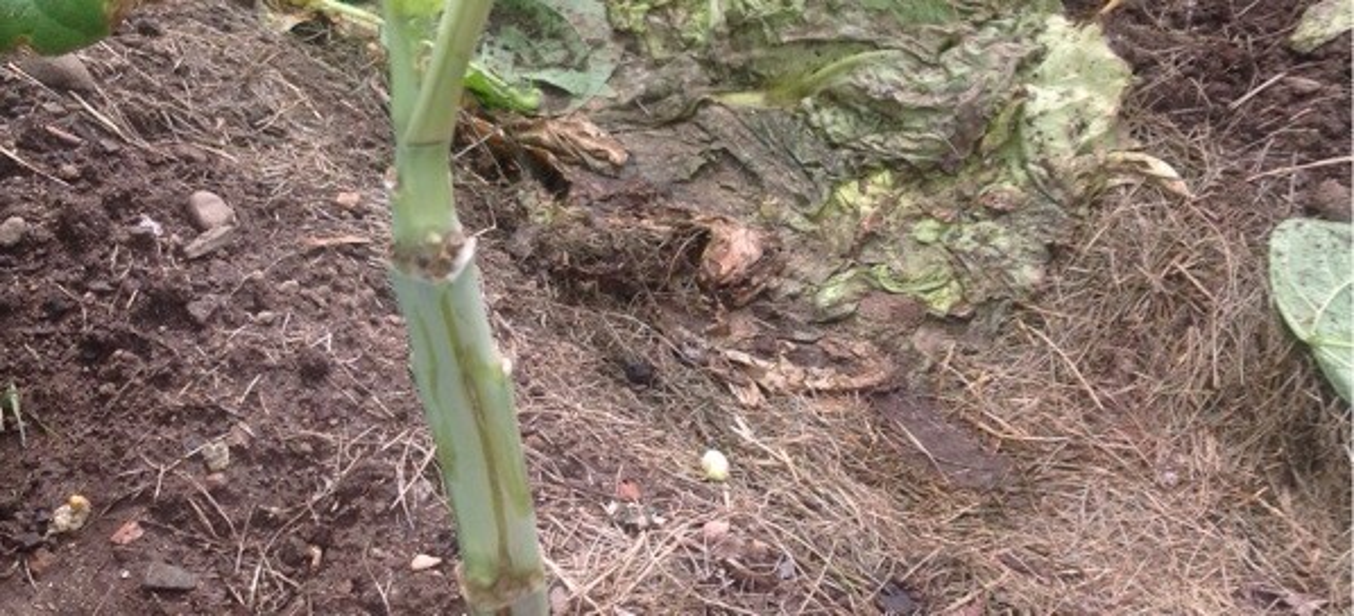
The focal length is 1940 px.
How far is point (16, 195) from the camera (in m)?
0.845
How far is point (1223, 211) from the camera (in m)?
1.024
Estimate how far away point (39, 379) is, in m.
0.808
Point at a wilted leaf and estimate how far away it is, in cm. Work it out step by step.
Position in the image: (571, 141)
Edge pixels: (508, 125), (628, 157)
Apparent size = √((628 − 508)² + (157 − 125)²) = 124 px
Real size ≈ 6.5 cm
Depth = focal length × real size / apparent size = 1940 × 6.5 / 124 = 101.7 cm
